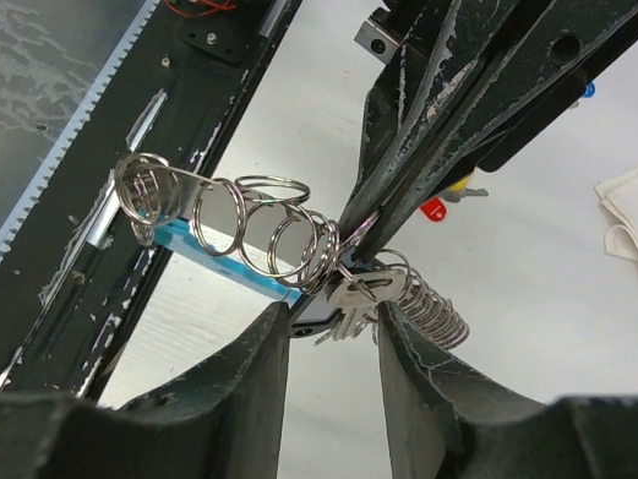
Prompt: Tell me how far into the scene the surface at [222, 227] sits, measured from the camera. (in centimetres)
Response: 14.1 cm.

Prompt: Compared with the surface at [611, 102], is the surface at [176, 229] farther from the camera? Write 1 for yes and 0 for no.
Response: 0

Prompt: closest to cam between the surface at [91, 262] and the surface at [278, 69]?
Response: The surface at [91, 262].

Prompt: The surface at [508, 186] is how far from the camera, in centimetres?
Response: 51.9 cm.

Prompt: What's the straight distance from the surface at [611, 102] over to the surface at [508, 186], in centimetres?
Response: 19.6 cm.

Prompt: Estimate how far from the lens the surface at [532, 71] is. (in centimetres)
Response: 12.8 cm.

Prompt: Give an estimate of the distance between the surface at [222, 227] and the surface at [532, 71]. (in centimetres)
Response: 9.7 cm.

